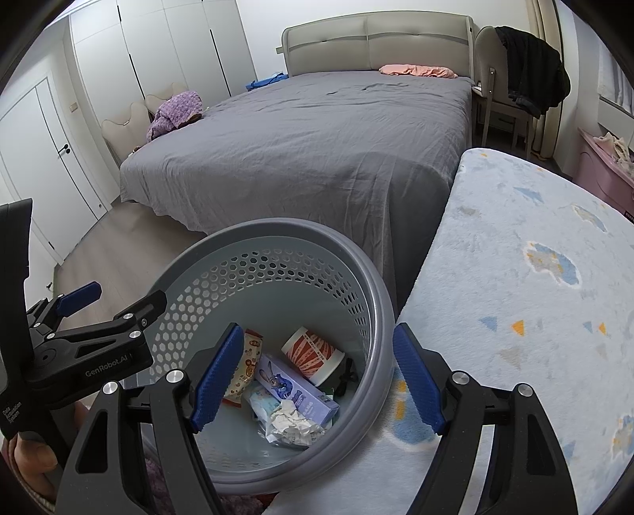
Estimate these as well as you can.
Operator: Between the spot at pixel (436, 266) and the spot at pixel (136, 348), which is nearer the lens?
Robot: spot at pixel (136, 348)
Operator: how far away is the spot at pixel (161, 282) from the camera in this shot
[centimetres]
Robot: 23.9
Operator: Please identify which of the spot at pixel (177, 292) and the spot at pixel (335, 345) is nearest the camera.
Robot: spot at pixel (177, 292)
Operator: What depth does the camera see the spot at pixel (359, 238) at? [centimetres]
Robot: 34.3
